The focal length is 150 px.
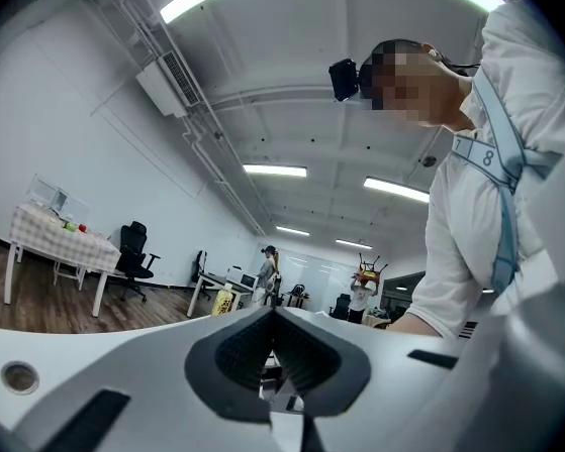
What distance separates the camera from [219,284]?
207.3 centimetres

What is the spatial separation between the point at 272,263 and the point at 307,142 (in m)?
2.518

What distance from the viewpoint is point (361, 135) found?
2.431m

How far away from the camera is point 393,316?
112.99 inches

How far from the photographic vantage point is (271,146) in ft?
10.821

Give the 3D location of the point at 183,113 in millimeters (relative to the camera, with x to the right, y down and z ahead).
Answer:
(-1546, -1849, 1876)

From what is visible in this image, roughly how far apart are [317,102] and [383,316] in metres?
5.184

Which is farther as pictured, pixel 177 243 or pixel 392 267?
pixel 392 267

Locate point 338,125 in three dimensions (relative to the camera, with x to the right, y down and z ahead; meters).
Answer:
(0.957, -1.723, 2.312)

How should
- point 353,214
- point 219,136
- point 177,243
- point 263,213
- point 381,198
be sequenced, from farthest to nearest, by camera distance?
1. point 263,213
2. point 353,214
3. point 381,198
4. point 177,243
5. point 219,136

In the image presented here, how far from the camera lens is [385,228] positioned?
5.091 m

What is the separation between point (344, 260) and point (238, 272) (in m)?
4.610

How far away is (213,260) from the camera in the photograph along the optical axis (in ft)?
14.318

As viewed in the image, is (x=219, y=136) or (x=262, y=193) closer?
(x=219, y=136)

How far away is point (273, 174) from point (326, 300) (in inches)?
190.64

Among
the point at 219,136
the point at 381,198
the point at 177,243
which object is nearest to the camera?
the point at 219,136

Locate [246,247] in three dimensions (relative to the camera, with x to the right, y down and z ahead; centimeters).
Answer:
(-154.0, 91.6, 628.4)

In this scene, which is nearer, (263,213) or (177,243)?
(177,243)

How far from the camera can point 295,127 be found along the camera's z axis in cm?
268.8

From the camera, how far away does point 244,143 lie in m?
3.386

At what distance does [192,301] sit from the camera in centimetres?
211.1

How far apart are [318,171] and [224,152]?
2.287 meters

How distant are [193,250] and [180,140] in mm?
2618
